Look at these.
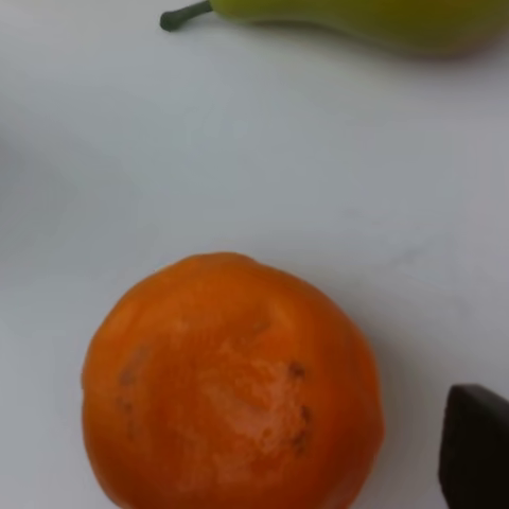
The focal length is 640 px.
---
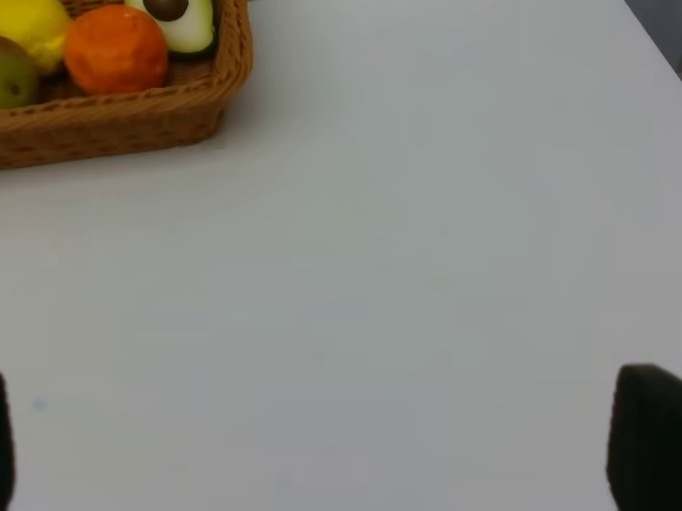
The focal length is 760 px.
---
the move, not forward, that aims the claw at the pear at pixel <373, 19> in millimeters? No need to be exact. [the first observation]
Right 46 mm; up 68 mm

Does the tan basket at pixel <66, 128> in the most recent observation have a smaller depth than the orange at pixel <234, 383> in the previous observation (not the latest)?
Nope

